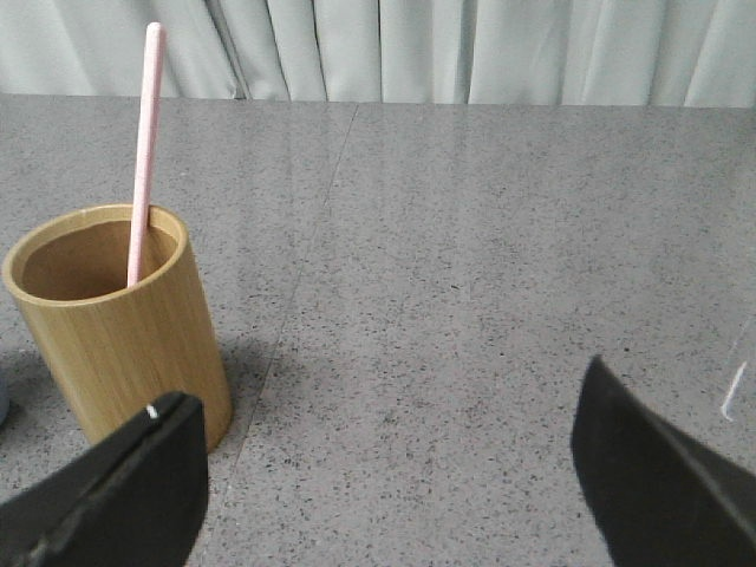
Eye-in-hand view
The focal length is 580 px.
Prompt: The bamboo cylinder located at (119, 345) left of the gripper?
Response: yes

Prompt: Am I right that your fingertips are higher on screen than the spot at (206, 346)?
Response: no

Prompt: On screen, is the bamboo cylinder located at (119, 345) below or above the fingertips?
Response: above

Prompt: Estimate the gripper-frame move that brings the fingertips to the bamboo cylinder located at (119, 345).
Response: 119 mm left, 54 mm down and 136 mm forward

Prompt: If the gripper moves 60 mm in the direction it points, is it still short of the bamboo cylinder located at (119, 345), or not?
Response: yes

